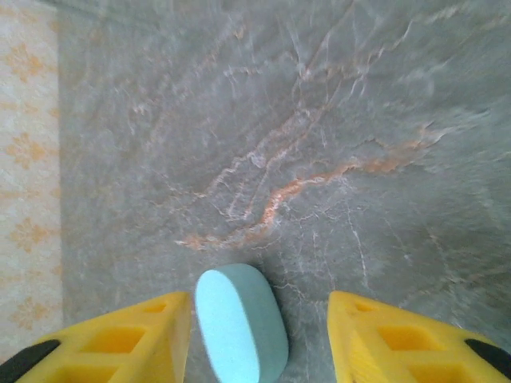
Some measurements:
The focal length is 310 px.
(1) Which way should you move, and how far in each direction, so you point directly at the light-blue oval case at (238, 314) in cm? No need to be exact.
Solution: Left 1cm, down 4cm.
(2) Report the distance the light-blue oval case lies ahead of the fingertips along the gripper's heading. (in cm) No need to be exact.
Solution: About 3cm.
